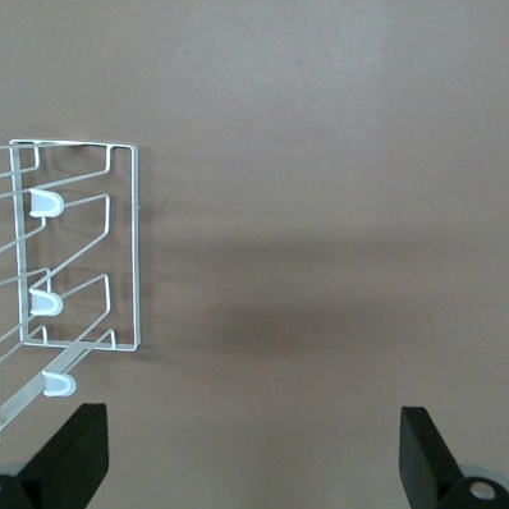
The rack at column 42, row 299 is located 28.3cm from the end effector's fingertips.
